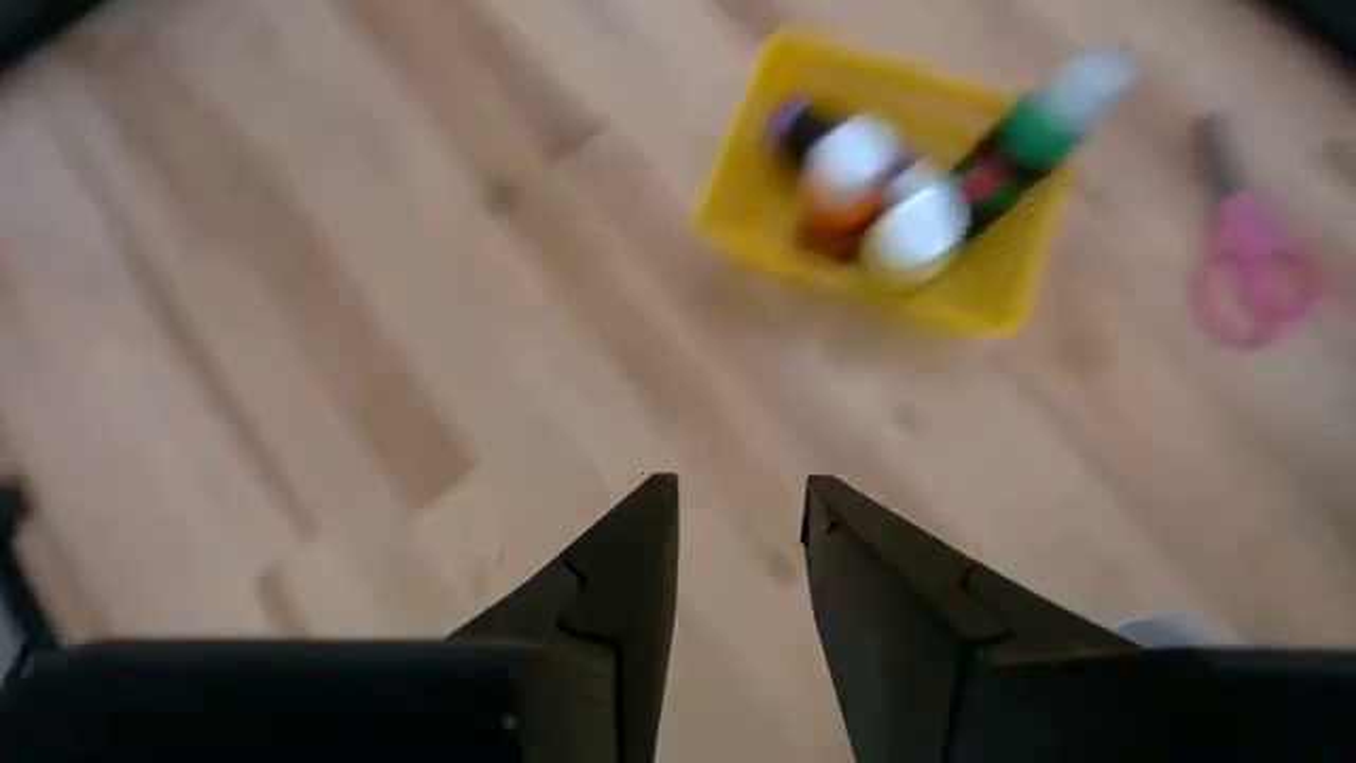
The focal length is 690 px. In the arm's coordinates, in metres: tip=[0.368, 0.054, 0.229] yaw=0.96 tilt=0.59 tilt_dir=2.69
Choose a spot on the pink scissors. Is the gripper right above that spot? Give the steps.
Pink scissors: pixel (1259, 276)
Going straight down, the gripper lands at: (752, 529)
Offset right in the image ≈ 0.257 m
Offset up in the image ≈ 0.123 m
Image right, in the arm's axes = (cos(yaw), sin(yaw)) = (cos(0.96), sin(0.96)) = (0.574, 0.819)
Image up, in the arm's axes = (-sin(yaw), cos(yaw)) = (-0.819, 0.574)
Move = offset right × image right + offset up × image up = 0.257 × (0.574, 0.819) + 0.123 × (-0.819, 0.574) = (0.047, 0.281) m
New position = tip + move = (0.368, 0.054) + (0.047, 0.281) = (0.415, 0.335) m
Distance to move = √(0.047² + 0.281²) = 0.285 m
Lined up (within 0.02 m)? 0.285 ≥ 0.02, so no
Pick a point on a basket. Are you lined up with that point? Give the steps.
Basket: pixel (943, 109)
Going straight down, the gripper lands at: (752, 529)
Offset right in the image ≈ 0.099 m
Offset up in the image ≈ 0.200 m
Image right, in the arm's axes = (cos(yaw), sin(yaw)) = (cos(0.96), sin(0.96)) = (0.574, 0.819)
Image up, in the arm's axes = (-sin(yaw), cos(yaw)) = (-0.819, 0.574)
Move = offset right × image right + offset up × image up = 0.099 × (0.574, 0.819) + 0.200 × (-0.819, 0.574) = (-0.107, 0.196) m
New position = tip + move = (0.368, 0.054) + (-0.107, 0.196) = (0.261, 0.250) m
Distance to move = √((-0.107)² + 0.196²) = 0.223 m
Lined up (within 0.02 m)? 0.223 ≥ 0.02, so no
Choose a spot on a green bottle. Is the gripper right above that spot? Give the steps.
Green bottle: pixel (1047, 126)
Going straight down, the gripper lands at: (752, 529)
Offset right in the image ≈ 0.130 m
Offset up in the image ≈ 0.165 m
Image right, in the arm's axes = (cos(yaw), sin(yaw)) = (cos(0.96), sin(0.96)) = (0.574, 0.819)
Image up, in the arm's axes = (-sin(yaw), cos(yaw)) = (-0.819, 0.574)
Move = offset right × image right + offset up × image up = 0.130 × (0.574, 0.819) + 0.165 × (-0.819, 0.574) = (-0.061, 0.201) m
New position = tip + move = (0.368, 0.054) + (-0.061, 0.201) = (0.307, 0.255) m
Distance to move = √((-0.061)² + 0.201²) = 0.210 m
Lined up (within 0.02 m)? 0.210 ≥ 0.02, so no
